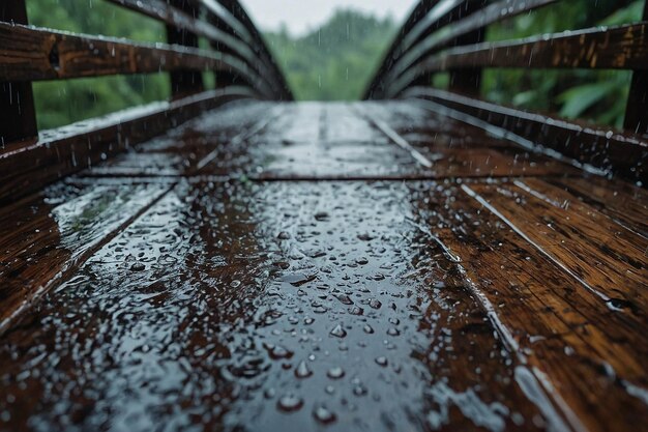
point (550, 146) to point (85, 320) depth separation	116 cm
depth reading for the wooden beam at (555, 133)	236 cm
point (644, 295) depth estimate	130 cm
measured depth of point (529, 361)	115 cm
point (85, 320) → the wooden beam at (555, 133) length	186 cm
